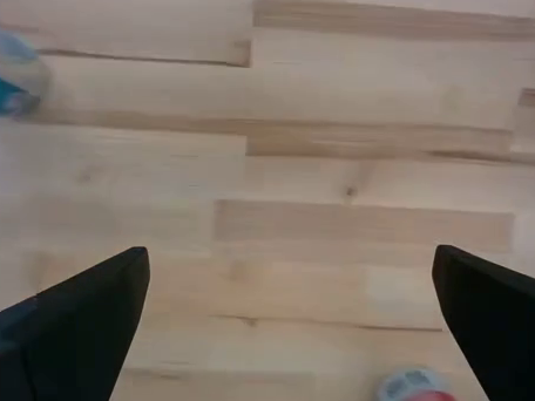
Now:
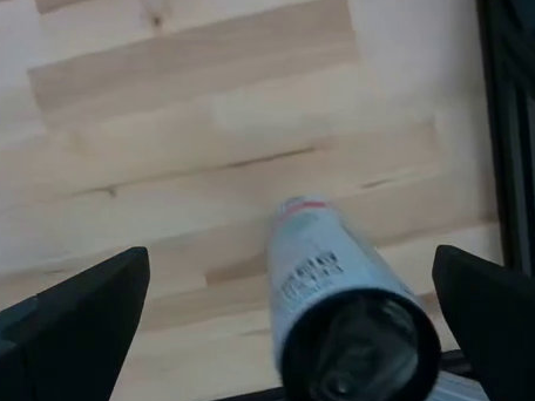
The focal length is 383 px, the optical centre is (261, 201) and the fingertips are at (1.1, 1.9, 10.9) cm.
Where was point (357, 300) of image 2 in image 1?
out of view
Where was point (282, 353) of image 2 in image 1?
out of view
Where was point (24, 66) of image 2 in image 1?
[214, 196]
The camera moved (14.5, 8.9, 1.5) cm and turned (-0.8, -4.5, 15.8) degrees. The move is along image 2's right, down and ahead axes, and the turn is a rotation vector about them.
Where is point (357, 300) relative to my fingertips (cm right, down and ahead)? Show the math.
Match in image 1: out of view, so can't triangulate
Depth ≈ 12.8 cm
Right of the camera = (x - centre x) × depth / focal length = (357 - 261) × 12.8 / 383 = 3.2 cm
Down from the camera = (y - centre y) × depth / focal length = (300 - 201) × 12.8 / 383 = 3.3 cm
Offset = (right, down, depth) - fingertips = (3.2, 3.3, 12.8) - (1.1, 1.9, 10.9) = (2.1, 1.4, 1.9) cm
Is that point where the fingertips would close? no
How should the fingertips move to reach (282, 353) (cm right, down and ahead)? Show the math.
Match in image 1: out of view, so can't triangulate
Depth ≈ 13.1 cm
Right of the camera = (x - centre x) × depth / focal length = (282 - 261) × 13.1 / 383 = 0.7 cm
Down from the camera = (y - centre y) × depth / focal length = (353 - 201) × 13.1 / 383 = 5.2 cm
Offset = (right, down, depth) - fingertips = (0.7, 5.2, 13.1) - (1.1, 1.9, 10.9) = (-0.4, 3.3, 2.2) cm
Is that point where the fingertips would close? no
